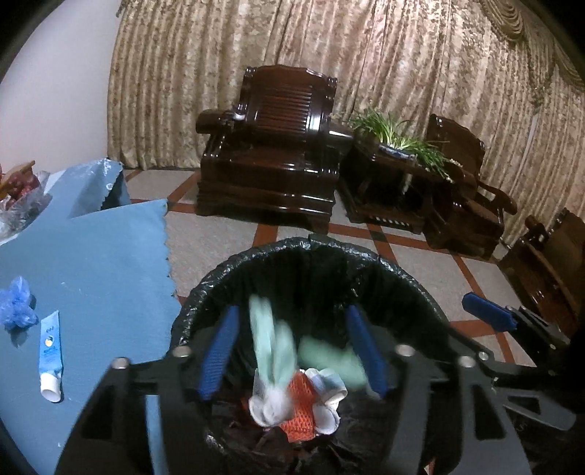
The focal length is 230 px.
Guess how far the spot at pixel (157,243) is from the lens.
About 33 cm from the camera.
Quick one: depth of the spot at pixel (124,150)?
168 cm, roughly.
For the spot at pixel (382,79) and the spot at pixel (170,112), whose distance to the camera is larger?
My answer is the spot at pixel (170,112).
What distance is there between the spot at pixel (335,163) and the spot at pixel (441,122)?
125 cm or so.
